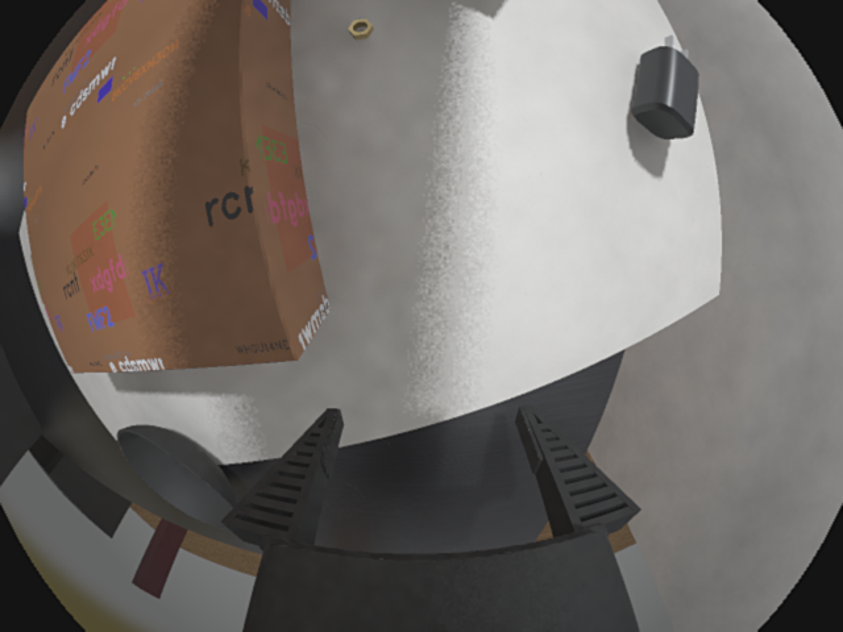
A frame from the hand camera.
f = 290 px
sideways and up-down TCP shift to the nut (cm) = 3.3 to the left and 18.6 up
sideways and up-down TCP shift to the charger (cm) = 10.5 to the right and 15.8 up
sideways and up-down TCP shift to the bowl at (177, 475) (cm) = 26.7 to the left and 13.7 down
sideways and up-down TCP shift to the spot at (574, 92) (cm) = 7.1 to the right and 15.9 up
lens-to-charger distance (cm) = 7.5
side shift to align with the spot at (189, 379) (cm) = 17.1 to the left
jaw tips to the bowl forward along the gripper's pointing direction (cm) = 0.5
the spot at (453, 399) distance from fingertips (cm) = 3.4
